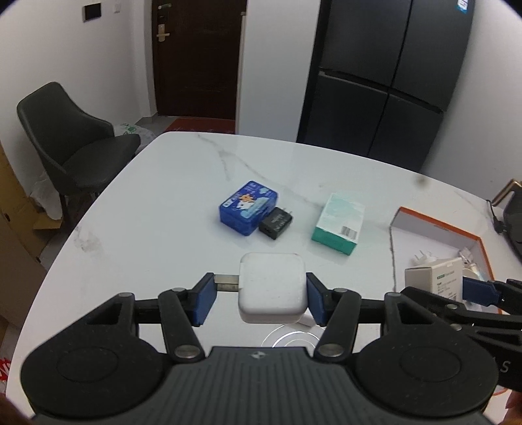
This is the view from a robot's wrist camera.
### What gripper opening do I need for the blue box @ (253, 202)? No need to be exact.
around 6 cm

### How far is the teal box @ (338, 228) away from the blue box @ (253, 202)? No need to be exact.
around 14 cm

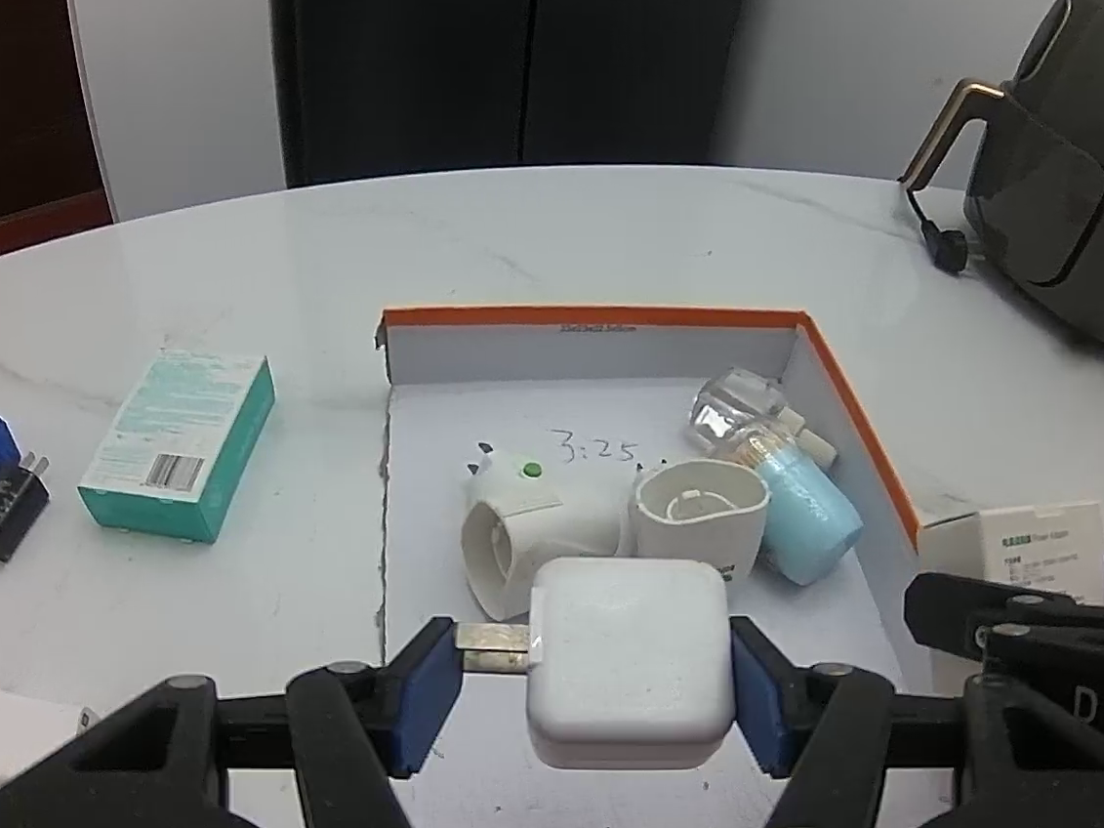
### What gripper opening do I need for the small white cube @ (630, 641)? No need to be exact.
around 4 cm

### How far is the teal carton @ (168, 465) away from the small white cube @ (630, 641)? No need to be exact.
around 26 cm

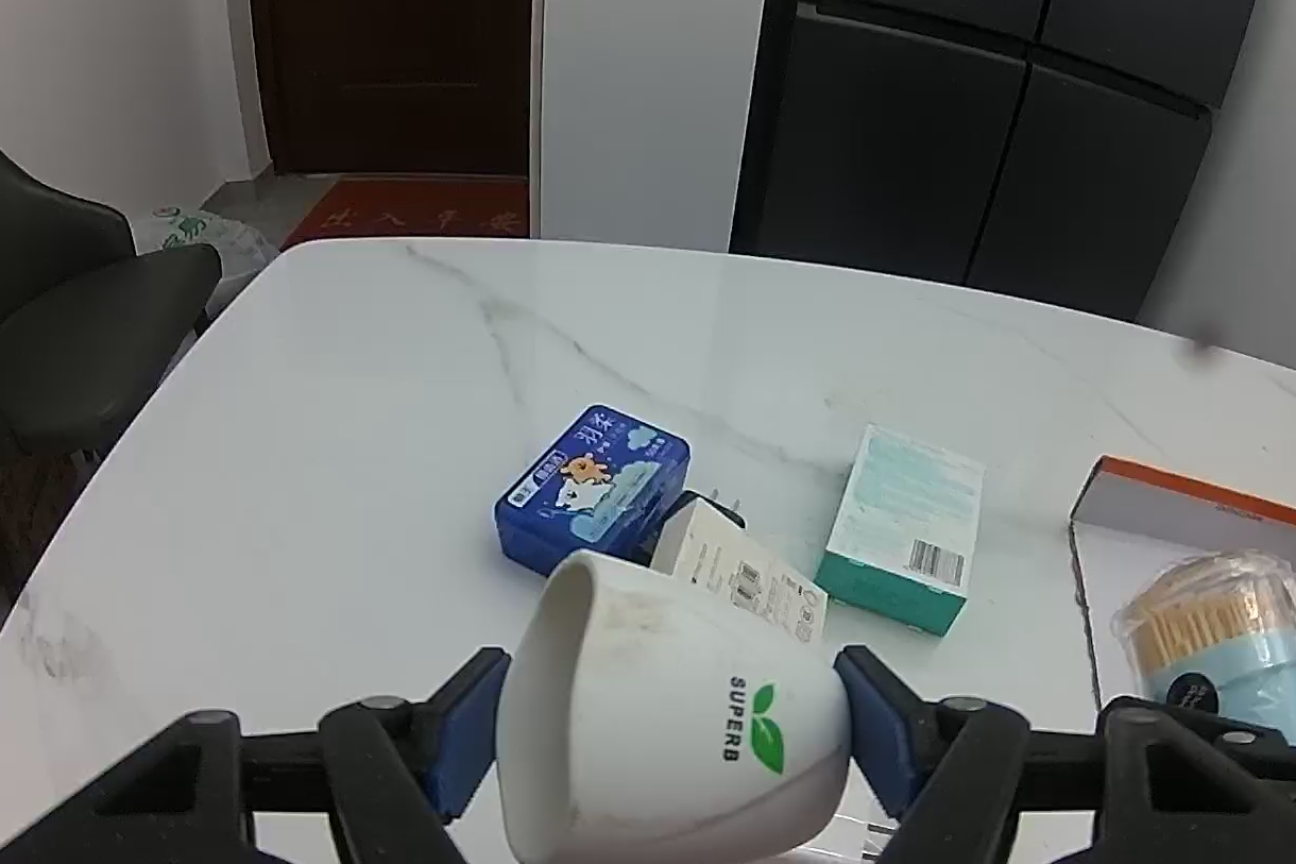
### What gripper opening do I need for the teal box @ (904, 532)? No need to be exact.
around 7 cm

### How far is the blue box @ (603, 485) away from the white cup @ (668, 734)? No need to be exact.
around 26 cm

